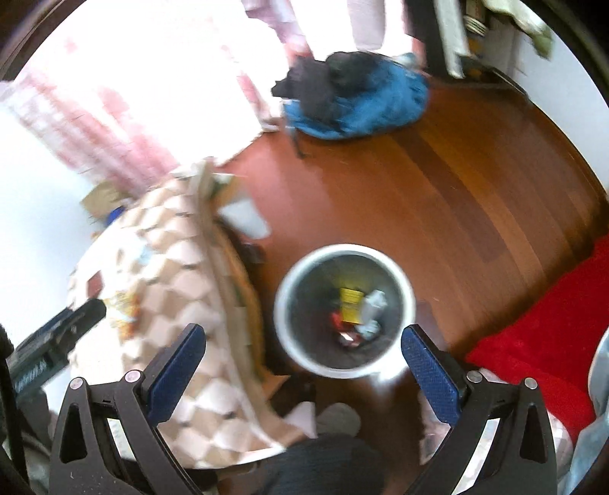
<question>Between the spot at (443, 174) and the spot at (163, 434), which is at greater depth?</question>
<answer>The spot at (443, 174)</answer>
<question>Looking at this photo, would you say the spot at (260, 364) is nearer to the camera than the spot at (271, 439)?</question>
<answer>No</answer>
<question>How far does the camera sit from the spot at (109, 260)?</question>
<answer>0.407 meters</answer>
